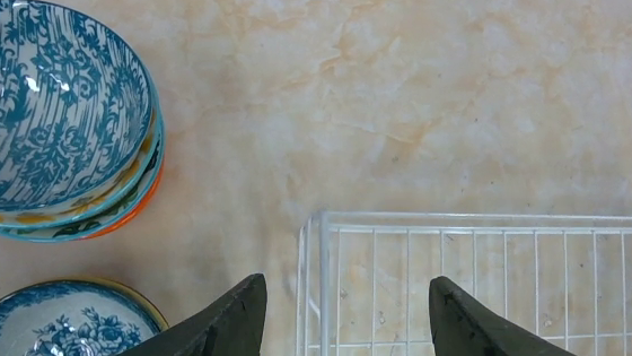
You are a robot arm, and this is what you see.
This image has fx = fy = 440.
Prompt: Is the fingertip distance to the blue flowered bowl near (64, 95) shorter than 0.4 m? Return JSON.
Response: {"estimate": true}

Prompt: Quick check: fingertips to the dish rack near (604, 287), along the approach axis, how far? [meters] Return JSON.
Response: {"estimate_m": 0.145}

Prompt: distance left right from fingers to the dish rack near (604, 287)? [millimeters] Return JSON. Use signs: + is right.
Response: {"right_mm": 239}

